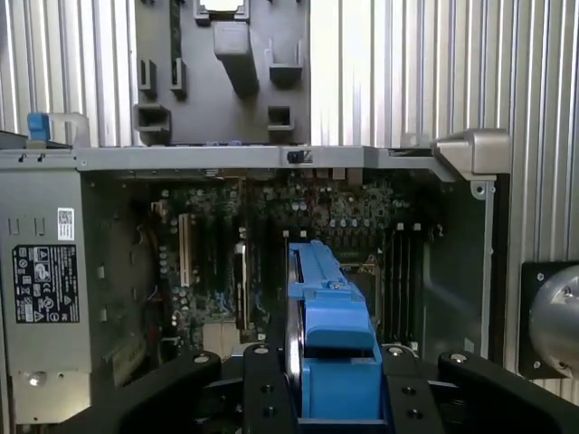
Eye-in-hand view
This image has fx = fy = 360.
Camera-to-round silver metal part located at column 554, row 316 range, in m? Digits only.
0.439
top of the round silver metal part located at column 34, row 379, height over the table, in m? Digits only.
0.166
